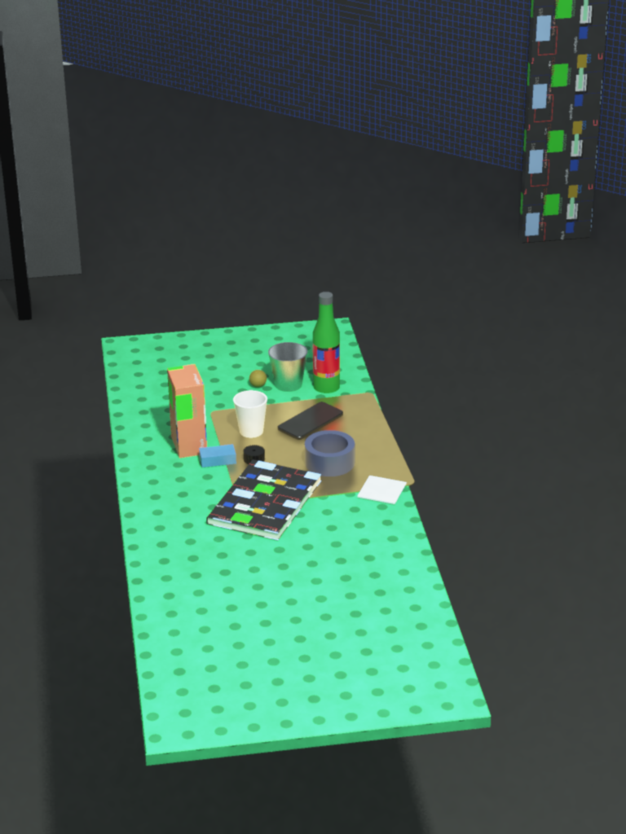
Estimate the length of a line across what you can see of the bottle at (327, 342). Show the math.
Physical size ≈ 5.7 cm
Opposite edges: (313, 342), (339, 342)
Size in the image = 339 - 313 = 26 px
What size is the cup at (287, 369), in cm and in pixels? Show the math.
Physical size ≈ 11.4 cm
Opposite edges: (287, 342), (287, 391)
Size in the image = 391 - 342 = 49 px
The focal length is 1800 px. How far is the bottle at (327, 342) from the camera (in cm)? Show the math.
Distance = focal length × physical size / size in the image = 1800 × 5.7 / 26 = 394.6 cm
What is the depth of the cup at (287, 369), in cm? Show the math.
Distance = focal length × physical size / size in the image = 1800 × 11.4 / 49 = 418.8 cm
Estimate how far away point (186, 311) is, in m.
5.989
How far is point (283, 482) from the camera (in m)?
3.658
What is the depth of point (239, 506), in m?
3.588
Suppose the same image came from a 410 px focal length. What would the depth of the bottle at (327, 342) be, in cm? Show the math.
Distance = focal length × physical size / size in the image = 410 × 5.7 / 26 = 89.9 cm
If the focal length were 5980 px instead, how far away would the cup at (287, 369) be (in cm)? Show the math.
Distance = focal length × physical size / size in the image = 5980 × 11.4 / 49 = 1391.3 cm
